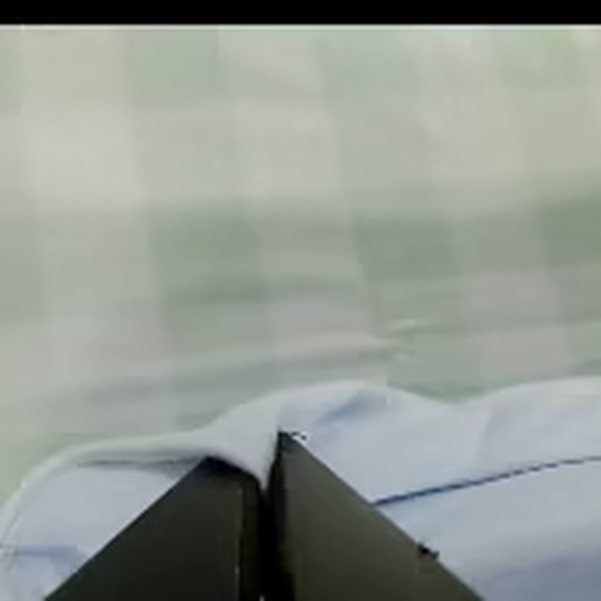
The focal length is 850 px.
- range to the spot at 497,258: 33.1 cm
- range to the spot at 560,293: 33.4 cm
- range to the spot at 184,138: 31.2 cm
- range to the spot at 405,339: 31.4 cm
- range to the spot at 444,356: 31.6 cm
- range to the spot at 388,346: 31.2 cm
